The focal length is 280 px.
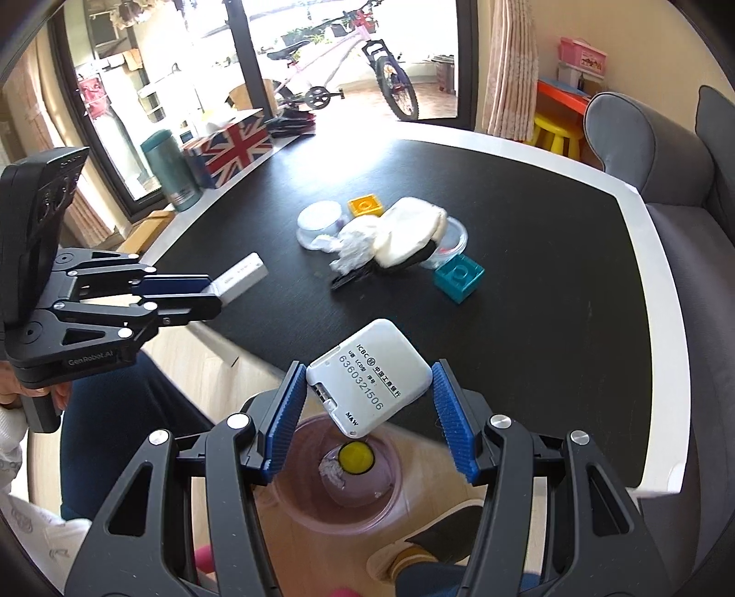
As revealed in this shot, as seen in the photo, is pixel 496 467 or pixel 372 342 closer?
pixel 496 467

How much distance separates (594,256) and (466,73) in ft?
4.561

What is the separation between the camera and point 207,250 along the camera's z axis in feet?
1.095

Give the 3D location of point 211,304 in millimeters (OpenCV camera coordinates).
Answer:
(-96, 4, 156)

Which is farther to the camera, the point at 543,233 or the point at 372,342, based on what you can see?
the point at 543,233

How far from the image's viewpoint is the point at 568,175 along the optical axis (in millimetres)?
355

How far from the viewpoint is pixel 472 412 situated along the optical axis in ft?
0.272

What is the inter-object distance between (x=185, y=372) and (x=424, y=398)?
831 millimetres

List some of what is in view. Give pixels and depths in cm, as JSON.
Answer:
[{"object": "yellow disc", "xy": [354, 458], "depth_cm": 53.3}, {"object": "square white ICBC token", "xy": [370, 376], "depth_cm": 11.7}, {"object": "teal flask", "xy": [172, 169], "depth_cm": 36.3}, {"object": "pink bin", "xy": [317, 495], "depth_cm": 48.5}]

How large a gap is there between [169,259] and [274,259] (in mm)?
191

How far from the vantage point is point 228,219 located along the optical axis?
371 millimetres

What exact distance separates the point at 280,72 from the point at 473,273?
167.3 centimetres

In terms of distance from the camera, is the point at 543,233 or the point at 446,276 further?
the point at 543,233

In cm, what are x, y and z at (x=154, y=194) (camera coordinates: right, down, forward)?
(-136.1, -66.5, 134.0)

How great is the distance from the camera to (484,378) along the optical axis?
19.9 cm

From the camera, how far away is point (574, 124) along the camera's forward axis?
3.119 feet

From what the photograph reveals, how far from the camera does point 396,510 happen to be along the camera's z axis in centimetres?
47.9

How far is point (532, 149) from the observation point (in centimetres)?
41.4
